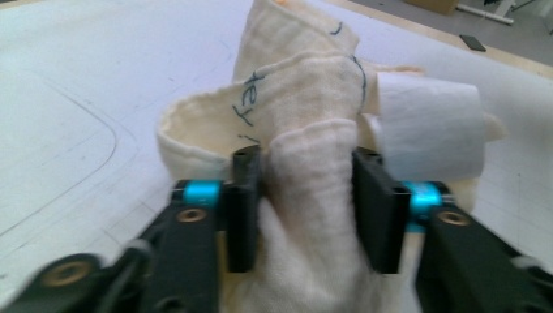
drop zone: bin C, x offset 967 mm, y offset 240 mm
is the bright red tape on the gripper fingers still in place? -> The bands on the gripper fingers are bright blue, not red.
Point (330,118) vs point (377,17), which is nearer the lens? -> point (330,118)
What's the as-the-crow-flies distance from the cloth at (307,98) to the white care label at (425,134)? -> around 0.05 m
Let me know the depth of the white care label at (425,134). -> around 0.11 m
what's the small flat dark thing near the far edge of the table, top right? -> Looks like a phone
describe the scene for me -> A gripper with two black fingers is holding a bunched-up cream cloth with dark blue lettering and a white tag. Below it is a white tabletop with some thin lines drawn on it. A small flat dark object lies near the far edge, with the floor visible beyond.
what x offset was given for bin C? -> 967 mm
